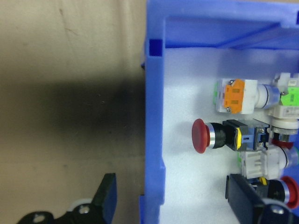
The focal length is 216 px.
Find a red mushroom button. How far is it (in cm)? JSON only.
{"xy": [201, 136], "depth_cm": 24.7}
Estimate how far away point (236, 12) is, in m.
0.148
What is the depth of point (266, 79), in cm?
28.0
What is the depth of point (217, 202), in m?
0.304
